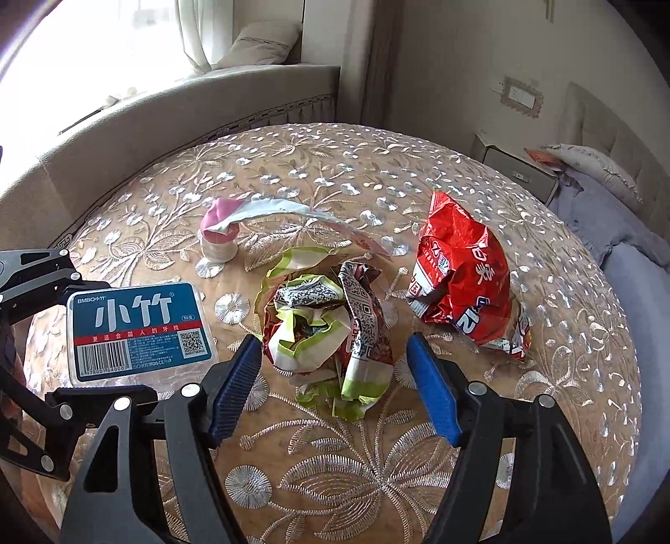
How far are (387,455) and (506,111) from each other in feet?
5.641

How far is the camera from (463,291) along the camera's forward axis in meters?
0.127

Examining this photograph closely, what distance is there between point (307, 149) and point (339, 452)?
0.369m

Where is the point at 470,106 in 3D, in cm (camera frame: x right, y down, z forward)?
(80.2, -98.9, 111.5)

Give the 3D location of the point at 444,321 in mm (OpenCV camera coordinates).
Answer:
(73, 31, 157)

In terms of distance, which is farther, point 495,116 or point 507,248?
point 495,116

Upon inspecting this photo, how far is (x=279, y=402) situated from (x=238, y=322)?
58mm

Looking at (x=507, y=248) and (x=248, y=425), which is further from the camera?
(x=507, y=248)

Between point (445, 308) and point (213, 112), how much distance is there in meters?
0.564

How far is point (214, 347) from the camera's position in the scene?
11.5 cm

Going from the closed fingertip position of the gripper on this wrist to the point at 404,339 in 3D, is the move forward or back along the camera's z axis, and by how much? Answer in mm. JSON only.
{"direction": "forward", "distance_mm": 28}

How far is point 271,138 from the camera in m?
0.383

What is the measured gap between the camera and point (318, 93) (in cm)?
79.7

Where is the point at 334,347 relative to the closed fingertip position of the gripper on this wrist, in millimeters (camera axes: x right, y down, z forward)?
(-1, -6, -25)

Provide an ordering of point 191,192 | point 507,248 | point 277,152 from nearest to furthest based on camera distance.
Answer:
point 507,248 < point 191,192 < point 277,152

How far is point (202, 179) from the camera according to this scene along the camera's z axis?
0.919ft

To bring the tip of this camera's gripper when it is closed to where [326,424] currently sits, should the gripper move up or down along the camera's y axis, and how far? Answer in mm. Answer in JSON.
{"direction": "down", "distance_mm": 42}

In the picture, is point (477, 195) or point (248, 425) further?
point (477, 195)

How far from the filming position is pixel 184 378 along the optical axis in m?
0.100

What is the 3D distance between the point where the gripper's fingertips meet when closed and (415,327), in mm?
63

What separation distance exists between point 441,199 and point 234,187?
0.221m

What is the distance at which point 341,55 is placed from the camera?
83.5 cm

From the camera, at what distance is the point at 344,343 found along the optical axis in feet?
0.356

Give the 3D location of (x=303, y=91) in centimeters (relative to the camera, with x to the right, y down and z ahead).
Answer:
(-10.2, -62.2, 70.7)

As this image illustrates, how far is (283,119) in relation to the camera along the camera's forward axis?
26.19 inches

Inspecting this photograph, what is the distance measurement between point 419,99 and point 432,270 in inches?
60.79

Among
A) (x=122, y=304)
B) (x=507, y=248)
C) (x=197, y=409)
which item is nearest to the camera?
(x=197, y=409)
